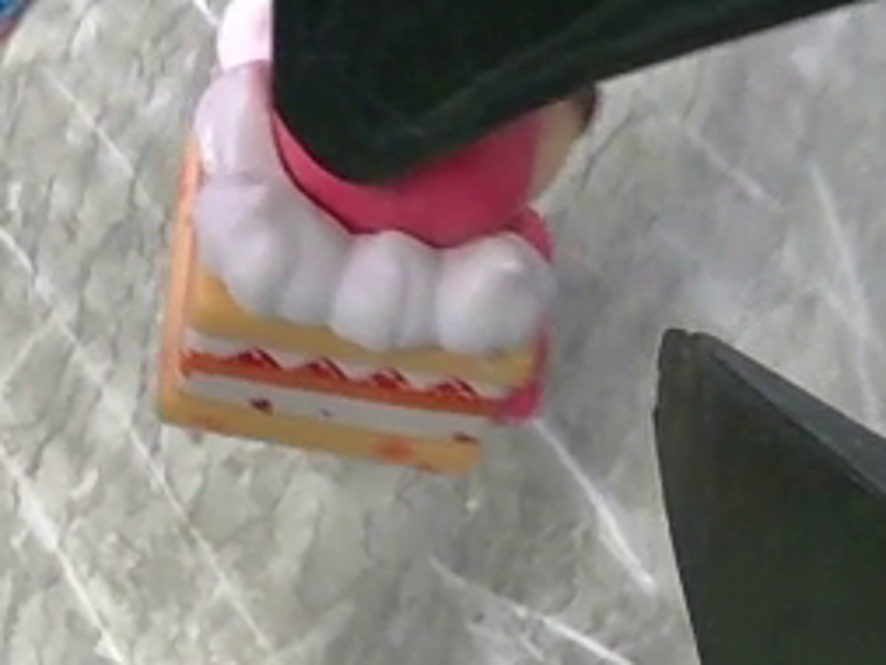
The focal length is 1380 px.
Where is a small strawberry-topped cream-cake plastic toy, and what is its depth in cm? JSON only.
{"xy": [351, 316], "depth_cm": 13.7}
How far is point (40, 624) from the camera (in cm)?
31.1
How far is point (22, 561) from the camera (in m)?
0.32
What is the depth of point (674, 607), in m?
0.30
